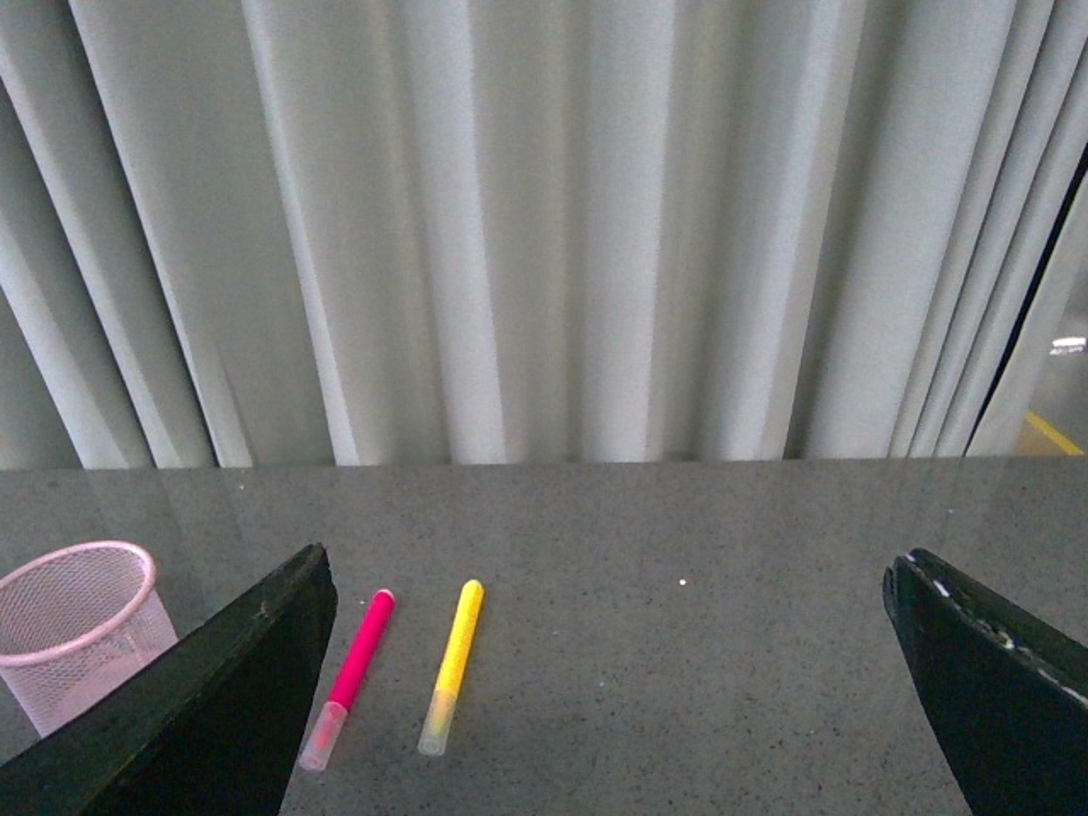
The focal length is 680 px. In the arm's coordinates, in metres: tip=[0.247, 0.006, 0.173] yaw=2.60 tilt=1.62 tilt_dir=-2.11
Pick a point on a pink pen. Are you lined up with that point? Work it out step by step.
Pink pen: pixel (334, 713)
Where the gripper would land, going straight down: below the image
Gap right in the image ≈ -0.143 m
Gap up in the image ≈ 0.197 m
Image right, in the arm's axes = (cos(yaw), sin(yaw)) = (cos(2.60), sin(2.60)) = (-0.857, 0.516)
Image up, in the arm's axes = (-sin(yaw), cos(yaw)) = (-0.516, -0.857)
Move = gap right × image right + gap up × image up = -0.143 × (-0.857, 0.516) + 0.197 × (-0.516, -0.857) = (0.021, -0.243) m
Target = tip + move = (0.247, 0.006) + (0.021, -0.243) = (0.268, -0.237) m
Distance to move = √(0.021² + (-0.243)²) = 0.244 m
Lined up (within 0.02 m)? 0.244 ≥ 0.02, so no
